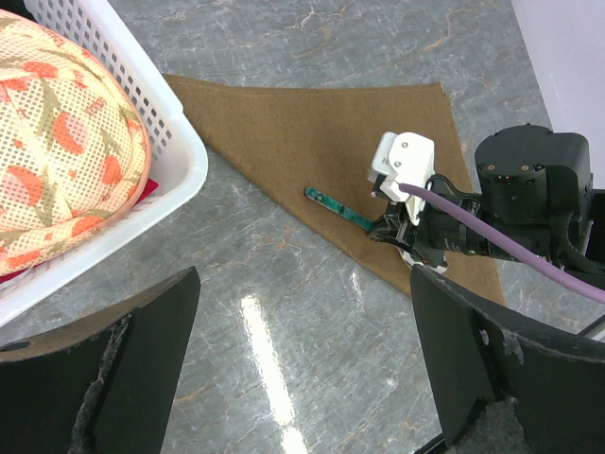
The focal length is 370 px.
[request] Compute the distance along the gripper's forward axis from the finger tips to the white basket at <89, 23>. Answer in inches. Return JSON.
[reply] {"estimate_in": 9.0}
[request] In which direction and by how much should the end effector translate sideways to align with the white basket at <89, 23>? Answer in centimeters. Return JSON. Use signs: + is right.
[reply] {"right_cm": -17.1}
